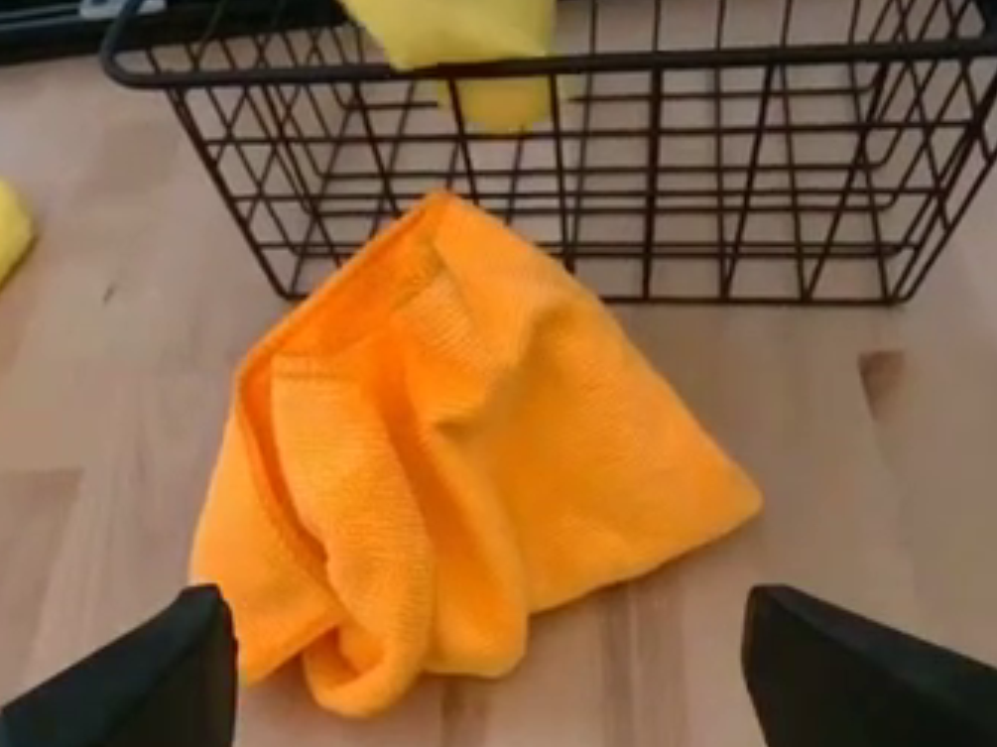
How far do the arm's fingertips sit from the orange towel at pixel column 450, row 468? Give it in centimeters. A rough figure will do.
Roughly 15 centimeters
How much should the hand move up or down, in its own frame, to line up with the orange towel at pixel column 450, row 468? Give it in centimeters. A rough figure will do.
Down by 3 centimeters
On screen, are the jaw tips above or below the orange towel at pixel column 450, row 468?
Below
